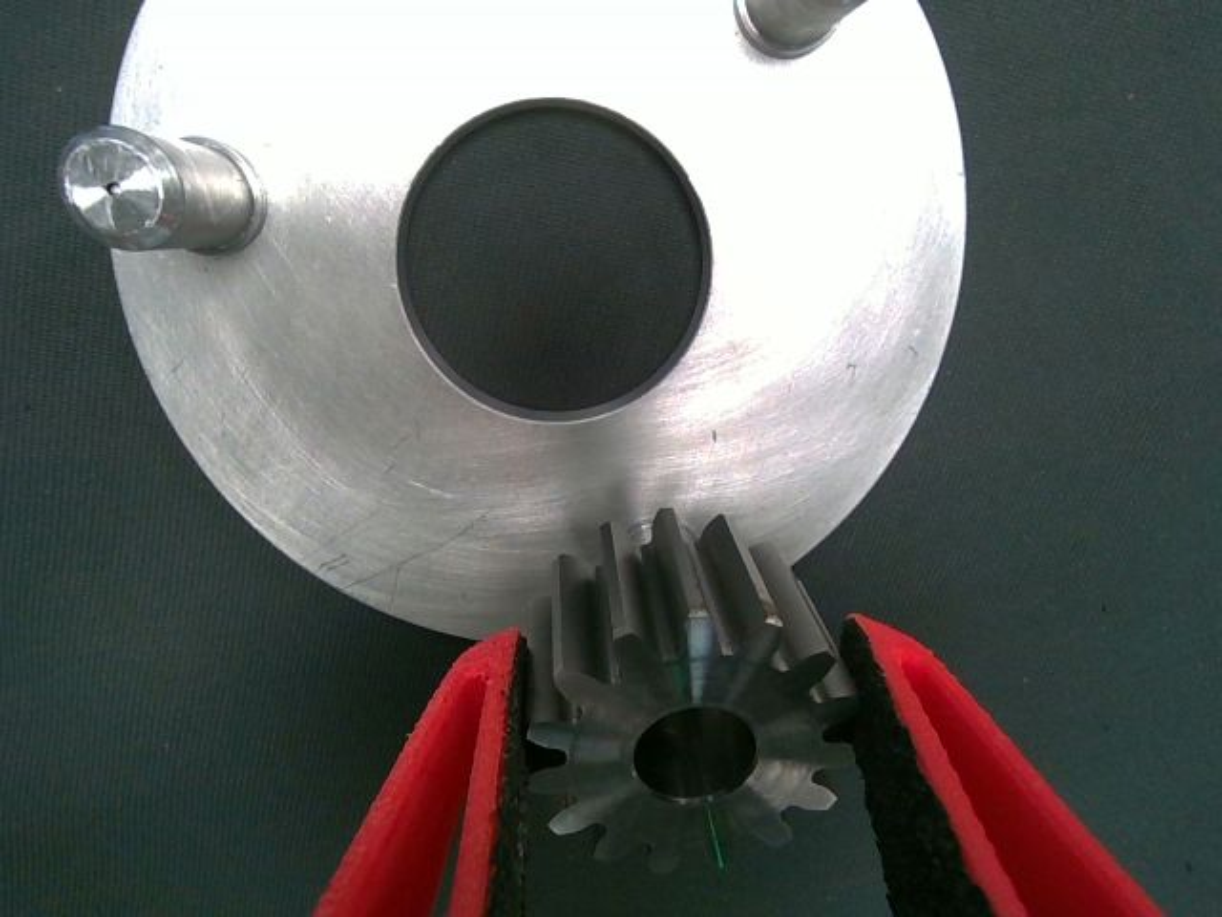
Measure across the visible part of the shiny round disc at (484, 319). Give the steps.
True size: about 13.9 cm
Endpoints: (126, 319), (951, 319)
Apparent size = 951 - 126 = 825 px
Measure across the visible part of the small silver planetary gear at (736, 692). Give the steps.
True size: about 3.7 cm
Endpoints: (532, 687), (853, 695)
Apparent size = sqrt((853 - 532)^2 + (695 - 687)^2) = 321 px
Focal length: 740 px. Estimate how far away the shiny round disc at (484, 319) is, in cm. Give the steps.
Distance = focal length * true size / apparent size = 740 * 13.9 / 825 = 12.5 cm
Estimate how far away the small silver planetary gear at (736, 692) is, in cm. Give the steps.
Distance = focal length * true size / apparent size = 740 * 3.7 / 321 = 8.5 cm
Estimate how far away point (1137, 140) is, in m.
0.13
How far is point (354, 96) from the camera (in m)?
0.11
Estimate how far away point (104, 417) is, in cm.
12.7
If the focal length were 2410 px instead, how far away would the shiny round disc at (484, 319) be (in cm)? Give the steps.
Distance = focal length * true size / apparent size = 2410 * 13.9 / 825 = 40.6 cm
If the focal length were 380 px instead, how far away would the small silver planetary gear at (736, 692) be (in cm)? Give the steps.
Distance = focal length * true size / apparent size = 380 * 3.7 / 321 = 4.4 cm
